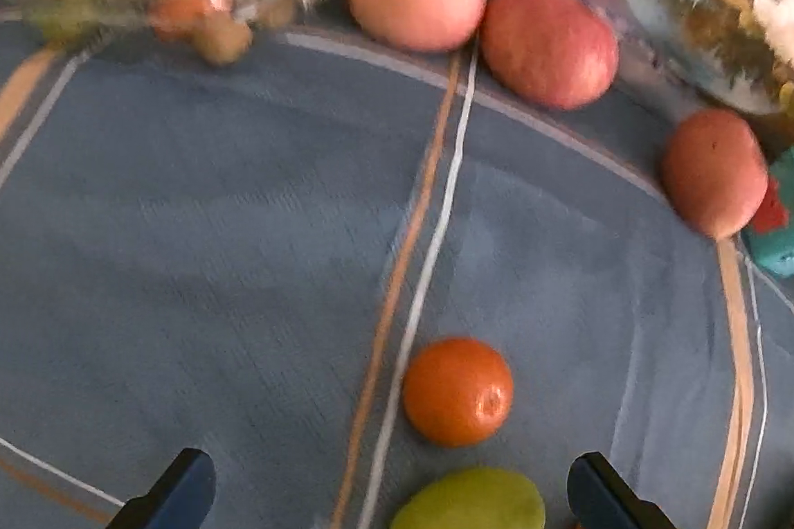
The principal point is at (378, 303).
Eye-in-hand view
In the camera's frame, with x right, y down, z forward, what is the (x, y, z) position of the small round orange tangerine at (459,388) in inches? Answer: (0.9, 0.7, 5.0)
